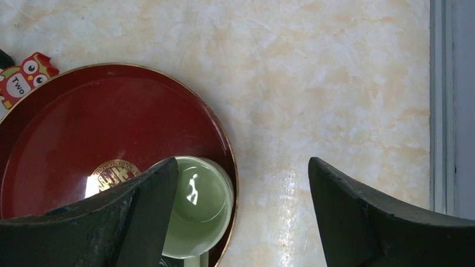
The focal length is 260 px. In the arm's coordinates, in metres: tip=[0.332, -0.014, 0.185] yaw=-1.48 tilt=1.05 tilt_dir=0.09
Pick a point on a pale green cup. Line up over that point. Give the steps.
Pale green cup: pixel (197, 210)
Where the gripper would land: (244, 168)
Offset right in the picture: about -0.058 m
Offset up in the picture: about -0.050 m
Picture right, in the arm's axes = (cos(yaw), sin(yaw)) = (cos(-1.48), sin(-1.48)) = (0.091, -0.996)
Picture up, in the arm's axes = (-sin(yaw), cos(yaw)) = (0.996, 0.091)
Move = offset right * picture right + offset up * picture up = -0.058 * (0.091, -0.996) + (-0.050) * (0.996, 0.091) = (-0.055, 0.053) m
New position = tip + move = (0.332, -0.014) + (-0.055, 0.053) = (0.277, 0.039) m
Length of the move = sqrt((-0.055)^2 + 0.053^2) = 0.076 m
Already lined up (within 0.02 m)? 0.076 >= 0.02, so no
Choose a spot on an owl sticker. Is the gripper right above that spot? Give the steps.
Owl sticker: pixel (23, 79)
Where the gripper would land: (244, 168)
Offset right in the picture: about -0.272 m
Offset up in the picture: about 0.107 m
Picture right, in the arm's axes = (cos(yaw), sin(yaw)) = (cos(-1.48), sin(-1.48)) = (0.091, -0.996)
Picture up, in the arm's axes = (-sin(yaw), cos(yaw)) = (0.996, 0.091)
Move = offset right * picture right + offset up * picture up = -0.272 * (0.091, -0.996) + 0.107 * (0.996, 0.091) = (0.082, 0.281) m
New position = tip + move = (0.332, -0.014) + (0.082, 0.281) = (0.414, 0.267) m
Length of the move = sqrt(0.082^2 + 0.281^2) = 0.293 m
Lined up (within 0.02 m)? 0.293 >= 0.02, so no
